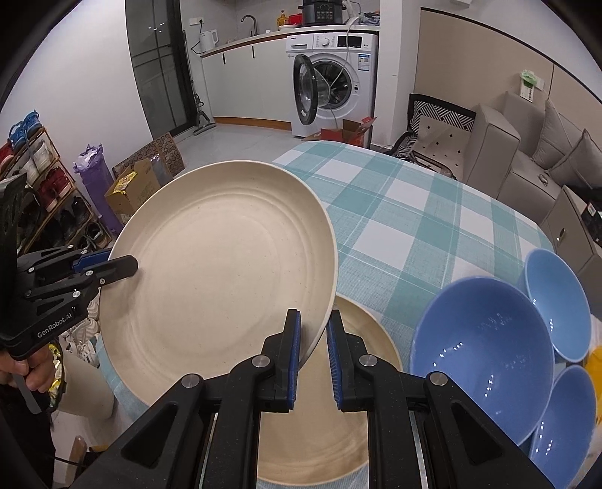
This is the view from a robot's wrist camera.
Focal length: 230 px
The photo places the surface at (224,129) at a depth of one hundred ninety-two centimetres.
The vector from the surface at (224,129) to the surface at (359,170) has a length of two hundred eight centimetres.
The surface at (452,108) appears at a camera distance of one hundred twenty centimetres.
